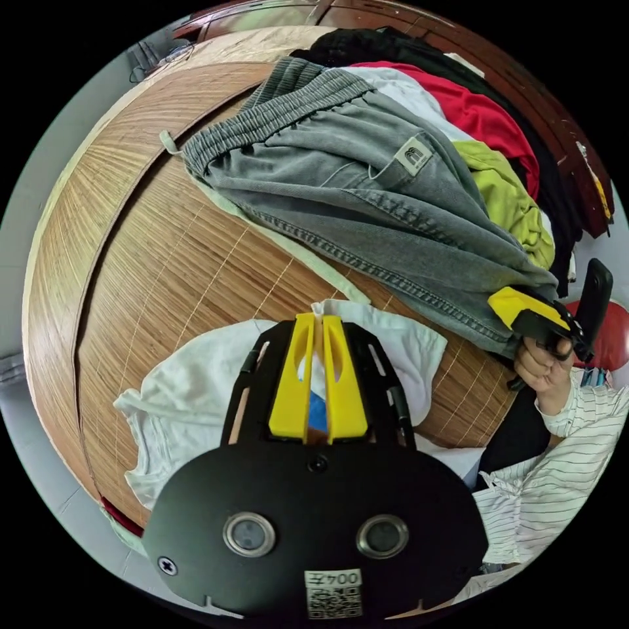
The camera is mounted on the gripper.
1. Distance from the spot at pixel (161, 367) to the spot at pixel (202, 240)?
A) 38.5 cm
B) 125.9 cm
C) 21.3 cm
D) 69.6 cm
C) 21.3 cm
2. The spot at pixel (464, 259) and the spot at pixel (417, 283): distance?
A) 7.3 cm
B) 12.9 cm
A) 7.3 cm
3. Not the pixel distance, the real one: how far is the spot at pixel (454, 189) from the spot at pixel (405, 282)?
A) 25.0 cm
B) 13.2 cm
B) 13.2 cm
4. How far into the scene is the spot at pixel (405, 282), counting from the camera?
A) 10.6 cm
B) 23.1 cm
B) 23.1 cm
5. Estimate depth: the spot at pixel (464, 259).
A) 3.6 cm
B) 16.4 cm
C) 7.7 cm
B) 16.4 cm
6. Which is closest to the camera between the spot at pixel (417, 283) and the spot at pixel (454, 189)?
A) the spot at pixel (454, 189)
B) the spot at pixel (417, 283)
A) the spot at pixel (454, 189)
